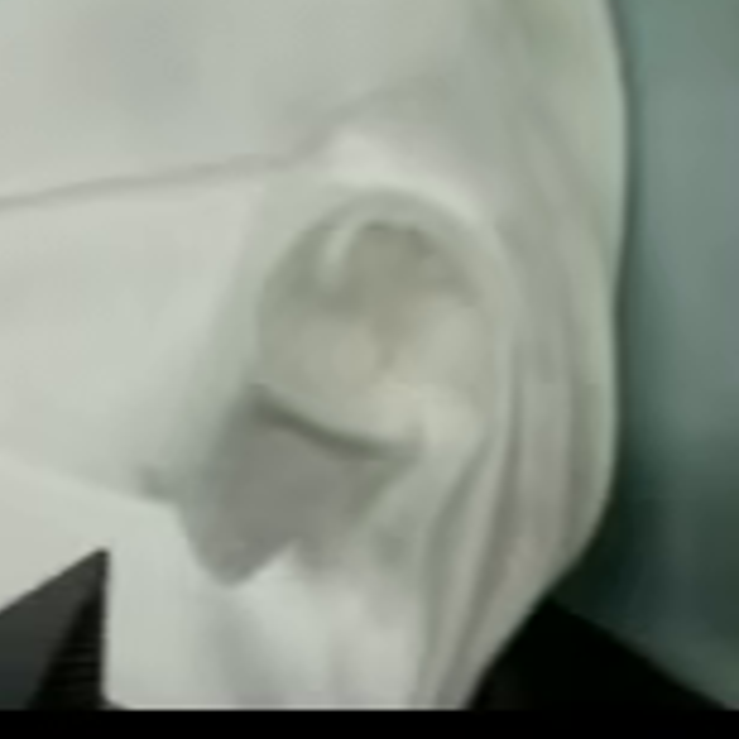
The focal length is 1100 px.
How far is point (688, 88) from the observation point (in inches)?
4.68

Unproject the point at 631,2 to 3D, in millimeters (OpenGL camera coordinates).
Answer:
(28, 39, -120)

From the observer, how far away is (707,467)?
0.454 feet

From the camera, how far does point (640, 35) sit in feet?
0.397

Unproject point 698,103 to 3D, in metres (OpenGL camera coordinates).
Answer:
(0.034, 0.028, -0.119)

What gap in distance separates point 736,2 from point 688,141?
0.052ft

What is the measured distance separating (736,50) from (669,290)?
0.030 m

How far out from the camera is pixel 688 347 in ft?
0.436

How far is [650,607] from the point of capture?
154 mm

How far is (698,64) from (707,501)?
5.4cm

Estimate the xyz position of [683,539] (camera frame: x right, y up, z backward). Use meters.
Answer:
(0.040, -0.022, -0.146)

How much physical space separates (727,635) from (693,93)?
0.070 metres

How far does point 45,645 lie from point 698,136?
106 millimetres

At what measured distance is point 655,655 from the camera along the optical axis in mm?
156

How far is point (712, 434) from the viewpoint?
0.447 feet

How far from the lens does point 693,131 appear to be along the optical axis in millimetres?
121

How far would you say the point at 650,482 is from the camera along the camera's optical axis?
0.144m
